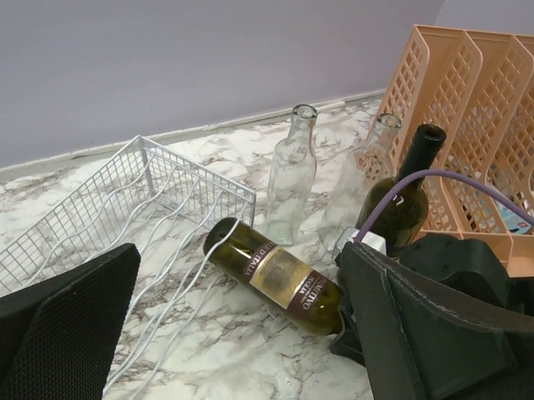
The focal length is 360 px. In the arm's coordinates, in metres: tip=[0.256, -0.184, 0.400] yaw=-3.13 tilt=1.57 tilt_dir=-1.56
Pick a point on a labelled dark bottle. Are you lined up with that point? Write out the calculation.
Labelled dark bottle: pixel (283, 281)
Where the gripper would land if lowered straight down: below the picture
Offset right in the picture ≈ 0.069 m
Offset up in the picture ≈ 0.137 m
Picture right, in the arm's axes = (cos(yaw), sin(yaw)) = (cos(-3.13), sin(-3.13)) = (-1.000, -0.012)
Picture up, in the arm's axes = (-sin(yaw), cos(yaw)) = (0.012, -1.000)
Move = offset right × picture right + offset up × picture up = 0.069 × (-1.000, -0.012) + 0.137 × (0.012, -1.000) = (-0.067, -0.138) m
New position = tip + move = (0.256, -0.184) + (-0.067, -0.138) = (0.189, -0.322) m
Distance to move = √((-0.067)² + (-0.138)²) = 0.153 m
Lined up (within 0.02 m)? 0.153 ≥ 0.02, so no
